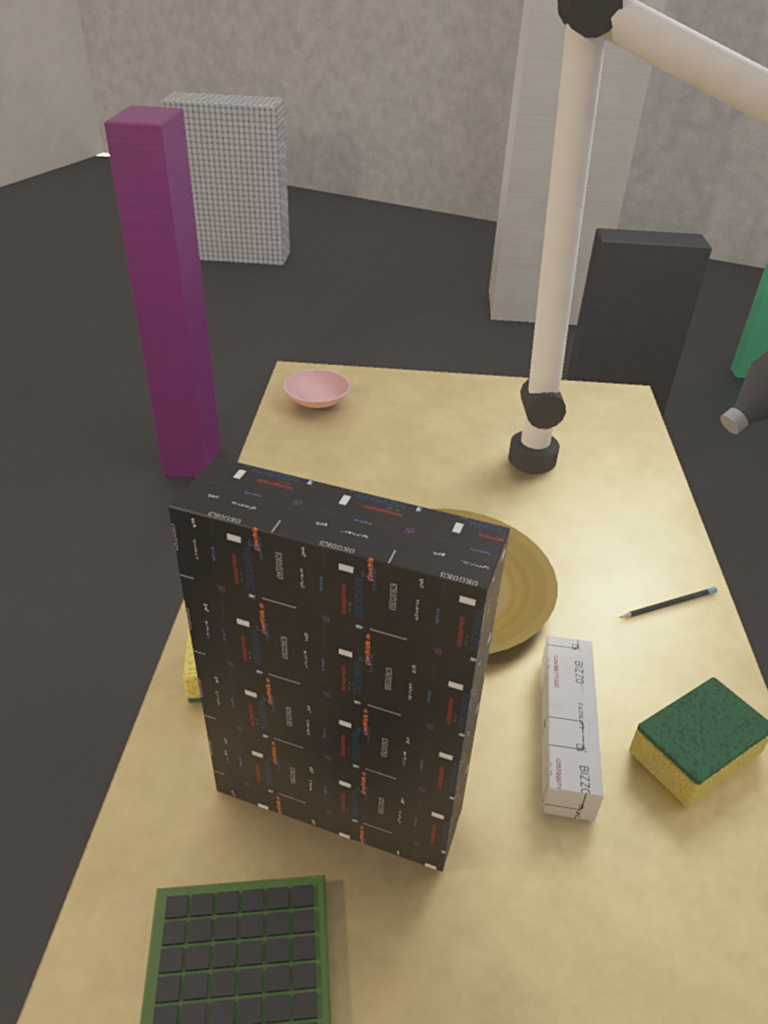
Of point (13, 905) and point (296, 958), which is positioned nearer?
point (296, 958)

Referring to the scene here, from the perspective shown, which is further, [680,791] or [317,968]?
[680,791]

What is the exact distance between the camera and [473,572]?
455 mm

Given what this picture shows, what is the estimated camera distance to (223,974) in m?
0.558

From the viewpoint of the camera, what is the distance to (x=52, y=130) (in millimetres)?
4637

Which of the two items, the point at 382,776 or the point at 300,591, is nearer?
the point at 300,591

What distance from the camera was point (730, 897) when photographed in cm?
63.1

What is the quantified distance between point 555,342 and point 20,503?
1.732m

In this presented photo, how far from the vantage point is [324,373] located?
49.16 inches

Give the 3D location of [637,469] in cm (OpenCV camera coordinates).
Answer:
(35.5, -6.0, 110.5)

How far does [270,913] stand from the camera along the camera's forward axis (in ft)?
1.943

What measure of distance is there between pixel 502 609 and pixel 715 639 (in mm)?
230

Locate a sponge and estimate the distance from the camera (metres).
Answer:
(700, 740), 0.701 metres

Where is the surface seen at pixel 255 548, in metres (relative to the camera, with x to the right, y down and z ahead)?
(-0.080, 0.023, 0.490)

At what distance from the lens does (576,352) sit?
2.117 metres

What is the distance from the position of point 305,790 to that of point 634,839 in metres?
0.282

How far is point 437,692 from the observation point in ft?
1.676

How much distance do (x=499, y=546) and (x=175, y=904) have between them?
37.7cm

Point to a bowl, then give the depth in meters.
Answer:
(317, 387), 1.246 meters
